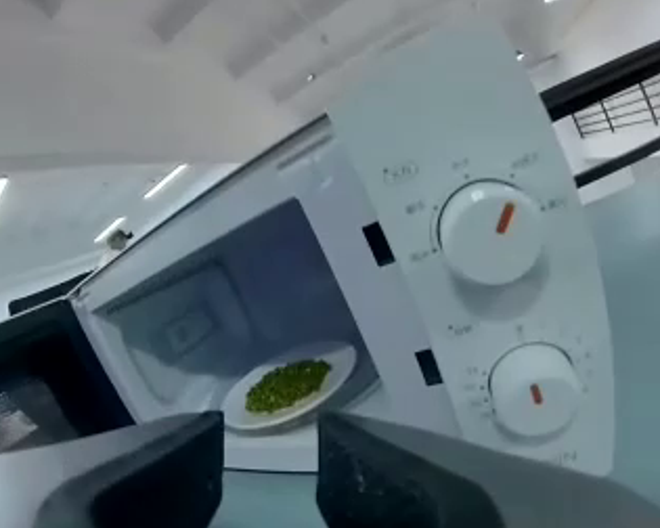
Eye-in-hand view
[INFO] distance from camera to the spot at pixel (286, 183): 17.6cm
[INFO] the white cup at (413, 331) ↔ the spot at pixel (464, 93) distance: not in the image
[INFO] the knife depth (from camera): no knife in this image
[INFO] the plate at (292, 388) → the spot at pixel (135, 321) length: 21.3cm
